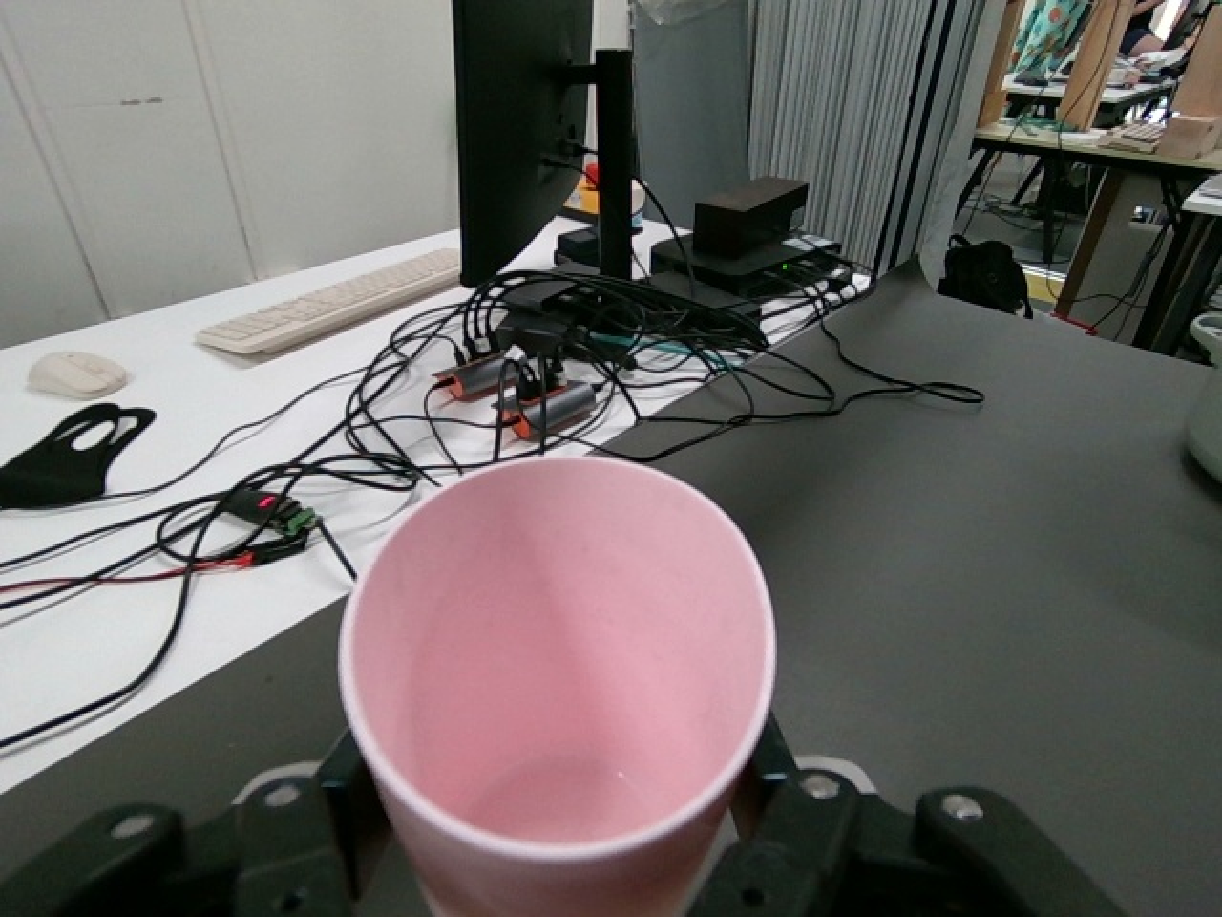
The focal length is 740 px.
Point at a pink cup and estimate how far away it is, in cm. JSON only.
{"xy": [558, 640], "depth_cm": 16.2}
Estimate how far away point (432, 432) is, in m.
0.765
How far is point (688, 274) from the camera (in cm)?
106.3
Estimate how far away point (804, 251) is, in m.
1.134
